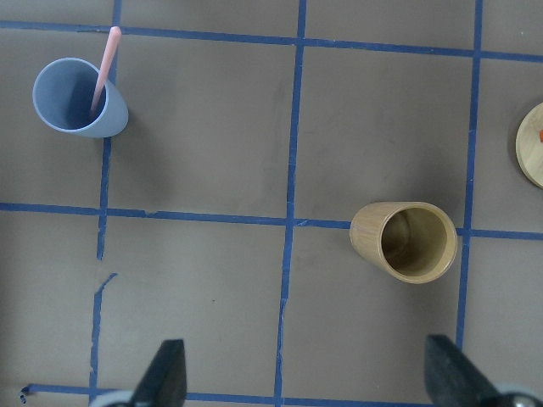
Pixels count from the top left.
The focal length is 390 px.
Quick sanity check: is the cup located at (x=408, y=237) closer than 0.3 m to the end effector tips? nope
